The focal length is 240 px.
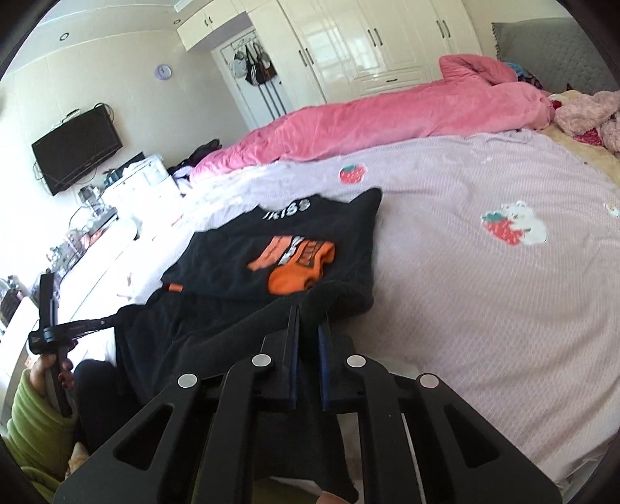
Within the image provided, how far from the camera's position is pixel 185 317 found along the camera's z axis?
0.29m

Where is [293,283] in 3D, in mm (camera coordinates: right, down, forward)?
(-15, 31, 255)

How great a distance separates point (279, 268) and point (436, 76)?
2.80 metres

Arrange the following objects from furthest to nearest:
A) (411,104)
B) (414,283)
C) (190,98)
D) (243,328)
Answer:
(190,98) > (411,104) > (414,283) > (243,328)

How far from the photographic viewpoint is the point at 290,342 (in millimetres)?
89

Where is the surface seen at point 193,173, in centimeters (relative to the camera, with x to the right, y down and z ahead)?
(-63.2, -45.1, 115.4)

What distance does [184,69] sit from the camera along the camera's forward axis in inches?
79.40

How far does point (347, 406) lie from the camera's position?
6.3 centimetres

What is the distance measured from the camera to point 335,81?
2.12 meters

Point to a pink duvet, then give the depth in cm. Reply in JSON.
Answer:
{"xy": [387, 116], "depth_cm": 46.7}

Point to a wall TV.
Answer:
[78, 147]

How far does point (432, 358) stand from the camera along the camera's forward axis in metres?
0.15

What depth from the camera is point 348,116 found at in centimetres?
53.2

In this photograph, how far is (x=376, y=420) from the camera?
0.05 m

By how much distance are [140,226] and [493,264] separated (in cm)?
187.2

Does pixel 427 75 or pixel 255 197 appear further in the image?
pixel 427 75

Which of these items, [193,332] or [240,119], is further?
[240,119]

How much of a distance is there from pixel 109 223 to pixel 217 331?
5.376ft

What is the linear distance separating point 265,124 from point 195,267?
3539mm
